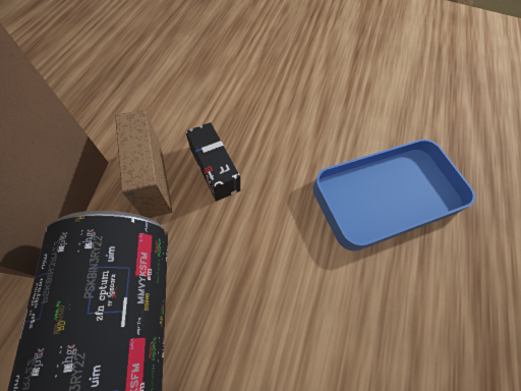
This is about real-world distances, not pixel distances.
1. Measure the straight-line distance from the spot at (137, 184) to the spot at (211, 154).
7 centimetres
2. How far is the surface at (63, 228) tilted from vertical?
72°
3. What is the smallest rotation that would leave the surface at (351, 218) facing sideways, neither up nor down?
90°
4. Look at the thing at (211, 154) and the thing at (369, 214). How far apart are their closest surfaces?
7 centimetres
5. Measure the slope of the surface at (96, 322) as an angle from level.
21°
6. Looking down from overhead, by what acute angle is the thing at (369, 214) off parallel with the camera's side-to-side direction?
20°
